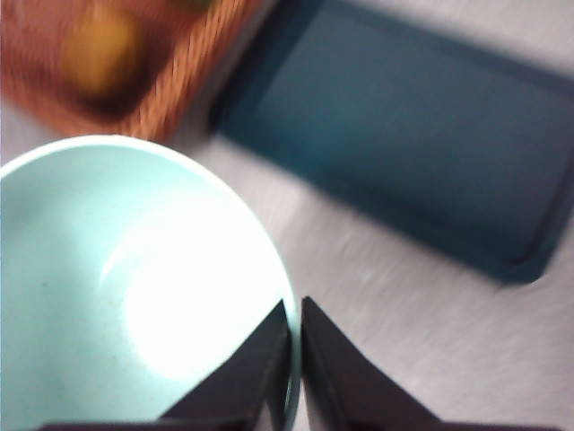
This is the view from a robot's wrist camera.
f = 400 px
3D dist the bowl at (117, 269) to the spot at pixel (41, 287): 3cm
measured distance the spot at pixel (7, 380) to the spot at pixel (308, 204): 20cm
the spot at pixel (298, 56) depth value: 33cm
far object the bowl at (117, 269) vs the spot at pixel (7, 380): The bowl at (117, 269)
line length the spot at pixel (369, 269) to the spot at pixel (47, 118): 25cm
